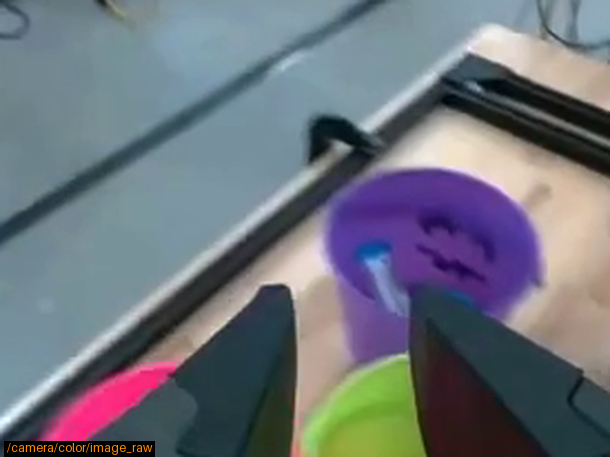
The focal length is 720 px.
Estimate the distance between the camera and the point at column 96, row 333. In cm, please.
Approx. 162 centimetres.
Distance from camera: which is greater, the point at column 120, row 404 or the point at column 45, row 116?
The point at column 45, row 116.
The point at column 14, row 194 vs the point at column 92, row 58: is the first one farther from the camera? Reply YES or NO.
NO.
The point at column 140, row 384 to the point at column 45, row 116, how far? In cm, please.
Approx. 195 centimetres.
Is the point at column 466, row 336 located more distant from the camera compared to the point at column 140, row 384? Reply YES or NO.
NO.
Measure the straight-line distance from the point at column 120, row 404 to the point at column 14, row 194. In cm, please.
Approx. 168 centimetres.
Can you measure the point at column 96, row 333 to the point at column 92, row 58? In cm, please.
Approx. 118 centimetres.
